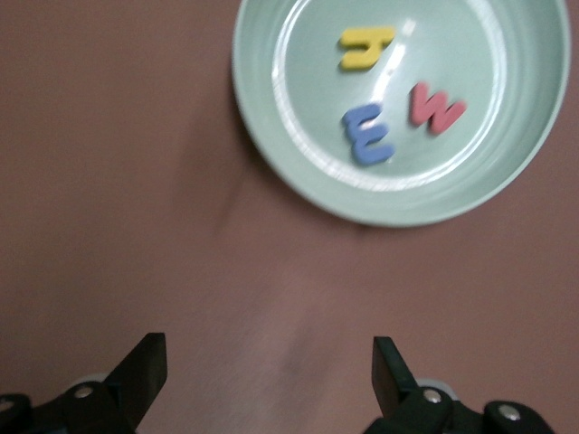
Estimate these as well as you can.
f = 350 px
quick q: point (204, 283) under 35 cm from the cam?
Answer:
yes
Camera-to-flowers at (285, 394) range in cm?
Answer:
I don't see the flowers anywhere in the frame.
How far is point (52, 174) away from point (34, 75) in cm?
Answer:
6.6 cm
